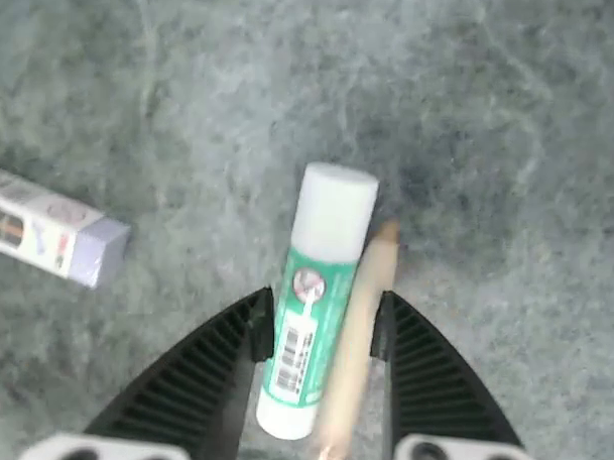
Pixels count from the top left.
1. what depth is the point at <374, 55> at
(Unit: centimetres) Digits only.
12.3
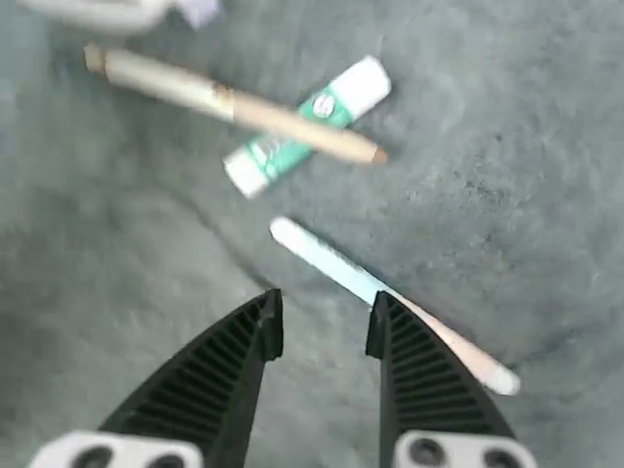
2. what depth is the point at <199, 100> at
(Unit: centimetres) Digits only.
19.4
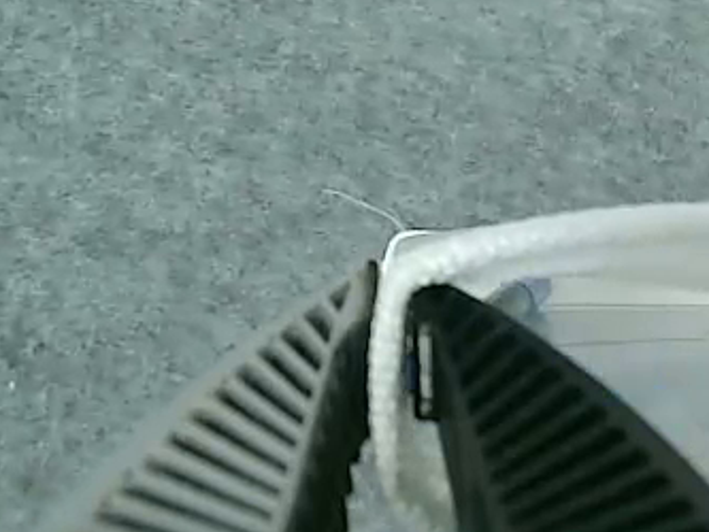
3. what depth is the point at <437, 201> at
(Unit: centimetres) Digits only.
33.9
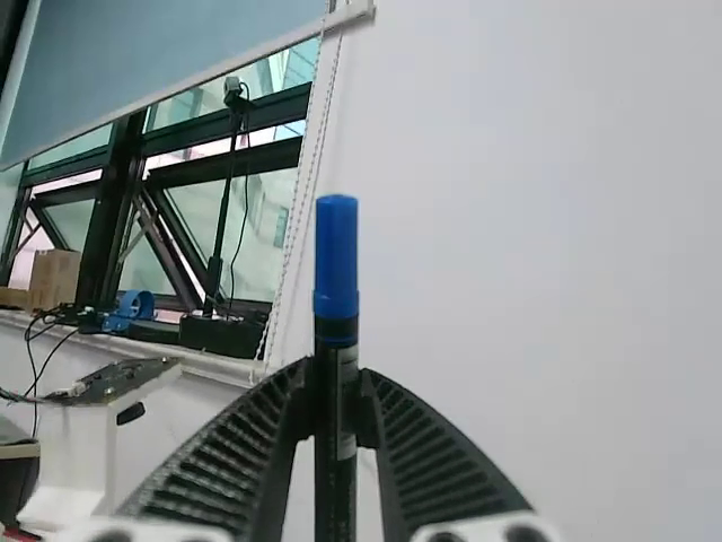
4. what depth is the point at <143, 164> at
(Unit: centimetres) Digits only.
118.6
